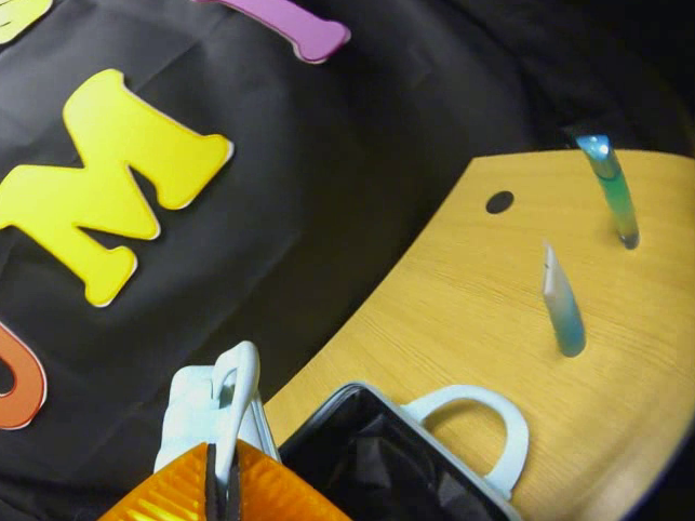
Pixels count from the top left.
Input: Ranking the spot at pixel (138, 336) and the spot at pixel (352, 230) by distance from the camera, which comes out farther?
Output: the spot at pixel (352, 230)
Input: Estimate the distance from the camera to the spot at pixel (471, 314). (in cm) A rough figure will do. Don't use digits.
Output: forty-three centimetres
Input: How far into the scene is the spot at pixel (65, 116), counting from the camera? (in cm) A rough figure will do. Don't use digits.
Output: thirty-six centimetres
